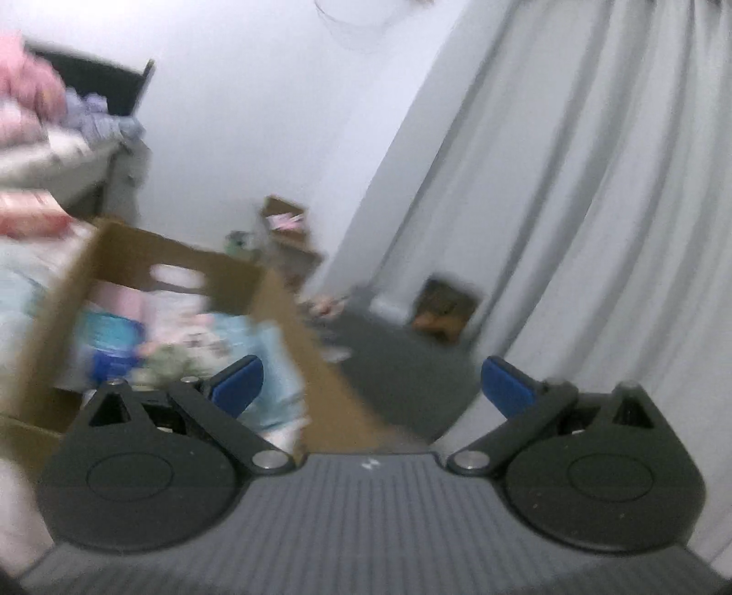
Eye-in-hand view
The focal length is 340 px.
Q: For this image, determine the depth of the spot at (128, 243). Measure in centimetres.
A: approximately 38.7 cm
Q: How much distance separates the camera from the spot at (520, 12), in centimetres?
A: approximately 134.6 cm
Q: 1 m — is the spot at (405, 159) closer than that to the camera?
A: nope
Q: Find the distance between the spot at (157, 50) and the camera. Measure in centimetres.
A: approximately 133.5 cm
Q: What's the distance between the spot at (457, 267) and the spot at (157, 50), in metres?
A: approximately 2.040 m
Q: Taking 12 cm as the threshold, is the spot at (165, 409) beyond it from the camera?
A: nope
